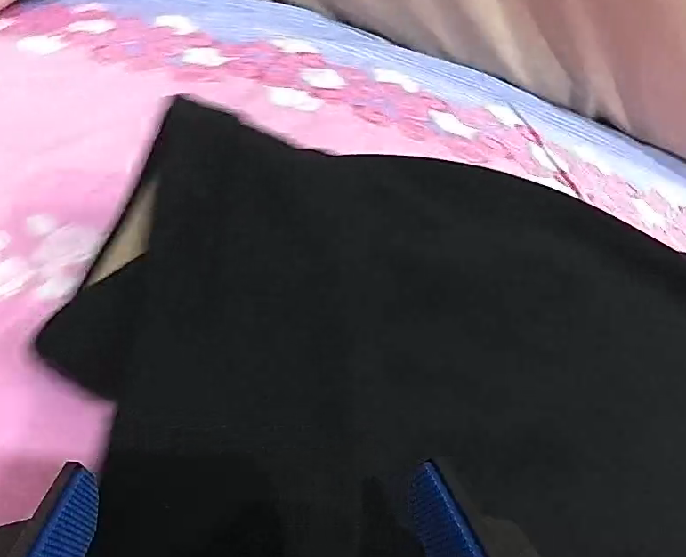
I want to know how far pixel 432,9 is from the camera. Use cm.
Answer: Its depth is about 45.9 centimetres.
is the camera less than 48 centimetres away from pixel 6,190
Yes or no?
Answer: Yes.
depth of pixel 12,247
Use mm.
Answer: Depth: 184 millimetres.
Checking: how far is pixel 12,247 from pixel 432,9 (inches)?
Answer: I get 16.5 inches.
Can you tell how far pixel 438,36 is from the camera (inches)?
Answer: Estimated at 19.0 inches.
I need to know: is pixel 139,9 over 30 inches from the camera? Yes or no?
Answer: No.
